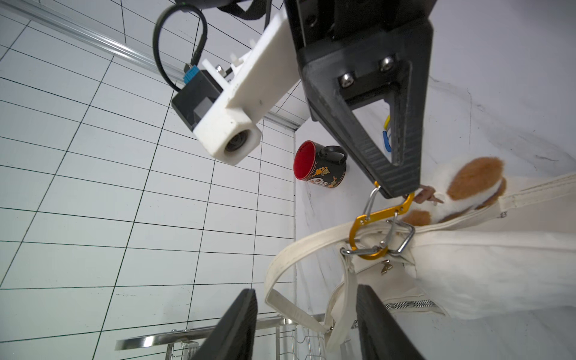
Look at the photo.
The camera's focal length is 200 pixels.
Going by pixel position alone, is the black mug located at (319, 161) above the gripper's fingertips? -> Yes.
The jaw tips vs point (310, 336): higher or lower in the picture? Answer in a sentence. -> In the picture, the jaw tips appear higher than point (310, 336).
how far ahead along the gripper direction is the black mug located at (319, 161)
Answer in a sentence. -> In the gripper's forward direction, the gap from the tips to the black mug located at (319, 161) measures 0.395 m.
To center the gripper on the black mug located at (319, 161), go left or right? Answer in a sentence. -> The black mug located at (319, 161) lies to the gripper's right.
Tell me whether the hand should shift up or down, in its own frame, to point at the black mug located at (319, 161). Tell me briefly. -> You'd move down.
